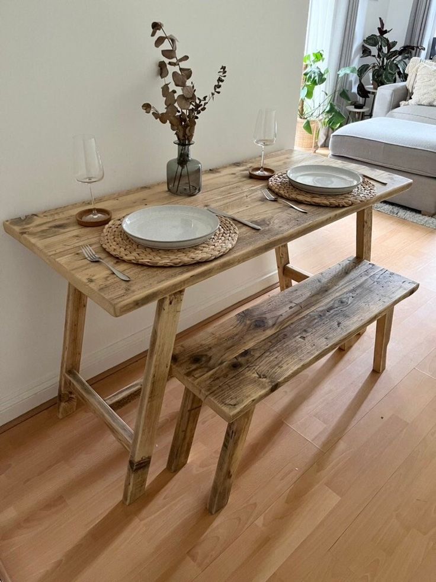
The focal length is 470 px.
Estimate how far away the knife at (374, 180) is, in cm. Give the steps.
Edges: (361, 174), (387, 184)
Actual size across the line of sight ~ 10.3 cm
Apparent size = sqrt((387 - 361)**2 + (184 - 174)**2) = 28 px
Distance = focal length * actual size / apparent size = 470 * 10.3 / 28 = 172.9 cm
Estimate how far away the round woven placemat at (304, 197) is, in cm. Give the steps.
Edges: (267, 187), (375, 193)
Actual size across the line of sight ~ 36.2 cm
Apparent size = sqrt((375 - 267)**2 + (193 - 187)**2) = 108 px
Distance = focal length * actual size / apparent size = 470 * 36.2 / 108 = 157.5 cm
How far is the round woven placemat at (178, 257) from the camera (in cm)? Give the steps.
Edges: (99, 241), (236, 241)
Actual size across the line of sight ~ 34.9 cm
Apparent size = 236 - 99 = 137 px
Distance = focal length * actual size / apparent size = 470 * 34.9 / 137 = 119.7 cm
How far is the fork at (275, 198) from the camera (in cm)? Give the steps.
Edges: (262, 189), (305, 214)
Actual size across the line of sight ~ 16.5 cm
Apparent size = sqrt((305 - 262)**2 + (214 - 189)**2) = 50 px
Distance = focal length * actual size / apparent size = 470 * 16.5 / 50 = 155.1 cm
